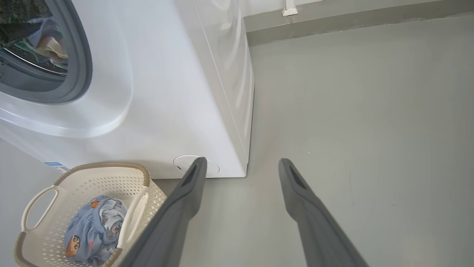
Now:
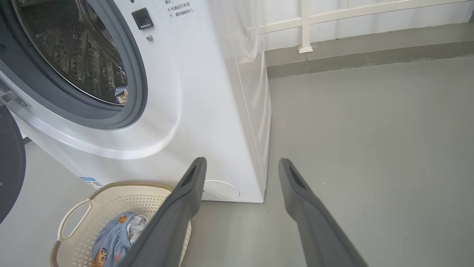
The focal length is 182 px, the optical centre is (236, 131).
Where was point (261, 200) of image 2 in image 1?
[243, 174]
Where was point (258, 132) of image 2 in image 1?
[235, 100]
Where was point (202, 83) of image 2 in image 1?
[149, 32]
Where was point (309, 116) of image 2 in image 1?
[294, 84]
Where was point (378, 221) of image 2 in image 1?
[364, 189]
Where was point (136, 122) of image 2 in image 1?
[84, 94]
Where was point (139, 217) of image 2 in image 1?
[113, 201]
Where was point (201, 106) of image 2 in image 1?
[155, 65]
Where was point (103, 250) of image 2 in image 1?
[75, 237]
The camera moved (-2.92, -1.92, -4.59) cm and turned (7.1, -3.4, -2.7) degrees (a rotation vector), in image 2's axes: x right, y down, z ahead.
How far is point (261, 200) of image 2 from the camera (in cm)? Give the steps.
In image 1: (243, 174)
Lens distortion: small
Corrected for the turn = (243, 174) rotated by (-7.1, 3.4, 2.7) degrees = (252, 199)
Parallax in x = 252 - 261 = -9 px, too small to triangulate
Estimated depth ≈ 46.7 cm
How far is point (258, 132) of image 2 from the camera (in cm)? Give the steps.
In image 1: (235, 100)
Lens distortion: small
Corrected for the turn = (235, 100) rotated by (-7.1, 3.4, 2.7) degrees = (247, 123)
Parallax in x = 247 - 258 = -11 px
Pixels from centre = 247 - 236 = 11 px
Depth = (focal length × move right - pixels from centre × move ahead) / parallax = (182 × (-2.92) - 11 × (-4.59)) / (-11) = (-531.44 - (-50.49)) / (-11) = -480.95 / (-11) = 43.7 cm
